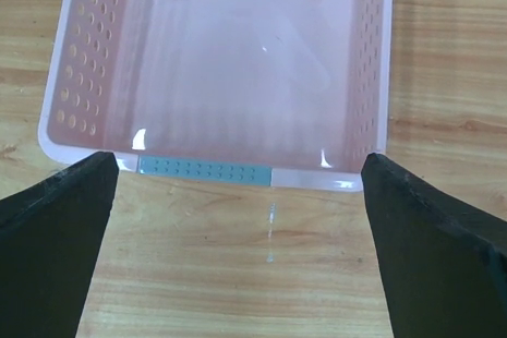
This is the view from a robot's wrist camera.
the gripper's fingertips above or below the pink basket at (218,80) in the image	Below.
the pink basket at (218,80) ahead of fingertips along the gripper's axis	17 cm.
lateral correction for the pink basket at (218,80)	Left.
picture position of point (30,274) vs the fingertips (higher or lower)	Lower.
